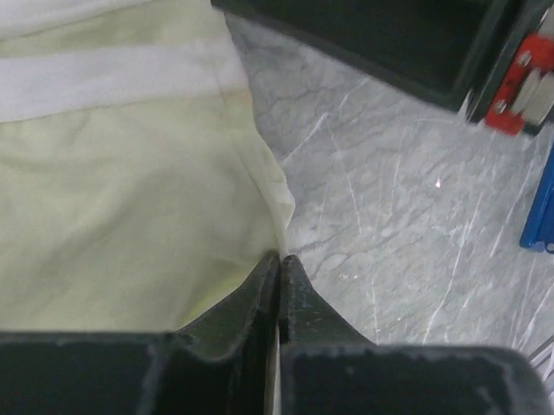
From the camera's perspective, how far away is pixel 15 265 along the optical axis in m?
0.125

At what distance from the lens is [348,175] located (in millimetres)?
211

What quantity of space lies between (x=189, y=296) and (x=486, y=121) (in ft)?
0.368

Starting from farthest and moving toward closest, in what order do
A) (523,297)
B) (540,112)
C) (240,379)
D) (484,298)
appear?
(523,297), (484,298), (540,112), (240,379)

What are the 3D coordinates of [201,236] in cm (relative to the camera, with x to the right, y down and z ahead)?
(-2.6, 1.0, 14.8)

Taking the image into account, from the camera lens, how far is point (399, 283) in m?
0.255

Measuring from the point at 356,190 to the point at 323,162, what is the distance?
2.8 centimetres

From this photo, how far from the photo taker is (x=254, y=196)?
0.505 ft

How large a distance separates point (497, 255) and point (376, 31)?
26.9 cm

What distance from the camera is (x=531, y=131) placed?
0.086 metres

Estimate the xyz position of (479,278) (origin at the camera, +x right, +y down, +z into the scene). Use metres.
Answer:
(0.152, 0.053, 0.308)

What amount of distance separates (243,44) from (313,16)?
0.199 ft

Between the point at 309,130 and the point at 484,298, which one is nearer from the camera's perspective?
the point at 309,130

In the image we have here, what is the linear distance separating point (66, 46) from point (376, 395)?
0.127 meters

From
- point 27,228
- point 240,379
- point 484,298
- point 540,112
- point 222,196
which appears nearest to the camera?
point 240,379

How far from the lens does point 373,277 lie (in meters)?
0.240

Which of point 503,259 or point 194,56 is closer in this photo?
point 194,56

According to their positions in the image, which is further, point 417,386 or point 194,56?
point 194,56

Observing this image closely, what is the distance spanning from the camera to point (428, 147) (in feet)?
0.791

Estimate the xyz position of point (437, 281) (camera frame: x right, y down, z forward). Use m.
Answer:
(0.108, 0.050, 0.278)

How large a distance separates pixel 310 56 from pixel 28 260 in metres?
0.132

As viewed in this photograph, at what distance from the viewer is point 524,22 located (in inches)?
3.03

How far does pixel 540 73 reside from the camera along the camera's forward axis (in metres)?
0.078
